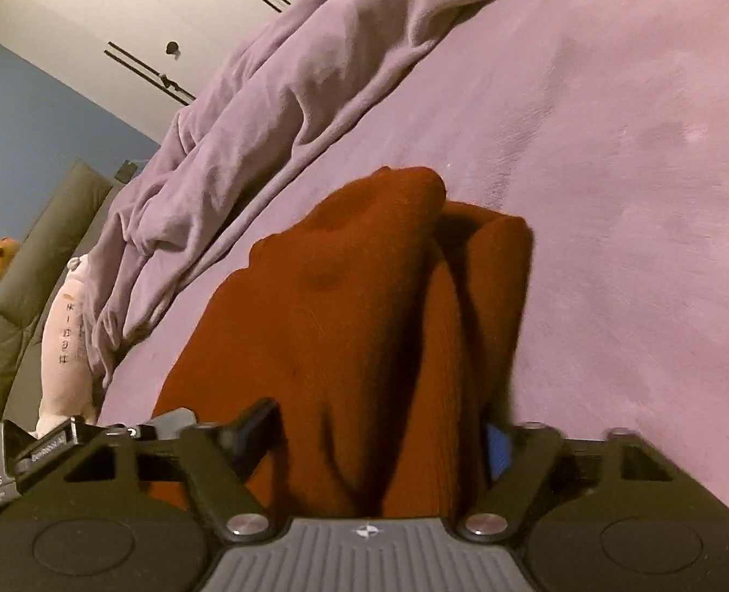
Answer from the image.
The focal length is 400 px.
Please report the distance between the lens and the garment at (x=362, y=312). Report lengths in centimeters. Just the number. 12.1
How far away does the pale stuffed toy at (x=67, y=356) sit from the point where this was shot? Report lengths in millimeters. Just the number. 798
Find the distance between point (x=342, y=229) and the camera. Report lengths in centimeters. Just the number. 15.6
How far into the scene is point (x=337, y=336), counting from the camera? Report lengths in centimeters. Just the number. 12.1
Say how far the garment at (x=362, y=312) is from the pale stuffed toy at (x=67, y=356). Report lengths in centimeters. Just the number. 101.1
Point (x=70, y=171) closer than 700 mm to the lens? No
